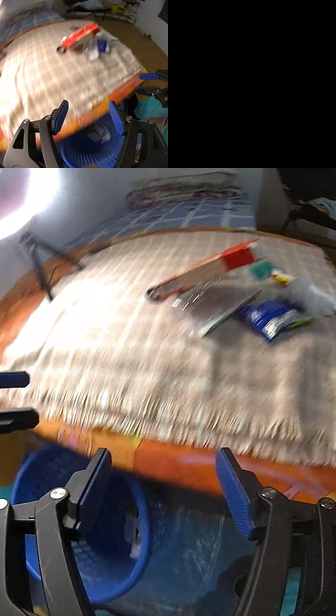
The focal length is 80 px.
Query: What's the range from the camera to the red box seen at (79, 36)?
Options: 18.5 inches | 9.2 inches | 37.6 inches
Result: 9.2 inches
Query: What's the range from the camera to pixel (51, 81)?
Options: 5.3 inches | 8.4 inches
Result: 8.4 inches
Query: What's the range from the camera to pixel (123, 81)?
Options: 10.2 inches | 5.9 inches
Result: 10.2 inches
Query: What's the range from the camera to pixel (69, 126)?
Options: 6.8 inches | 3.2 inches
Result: 6.8 inches
